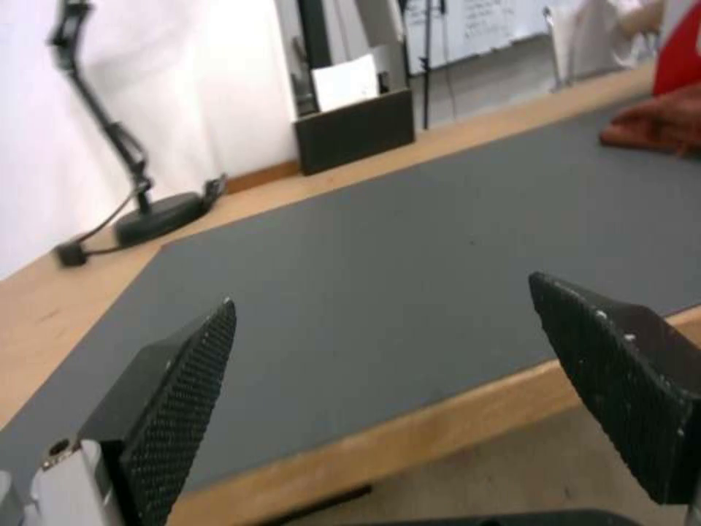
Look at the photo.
pixel column 480, row 222 depth value:
34.4 centimetres.
camera depth of pixel column 211, row 75:
71.3 centimetres.
estimated 3D distance, pixel column 659, row 293 to pixel column 211, row 75:
74.5 centimetres.
pixel column 67, row 125 / pixel column 107, row 253 distance:
32.5 centimetres.
range to pixel column 107, row 253:
54.8 centimetres.
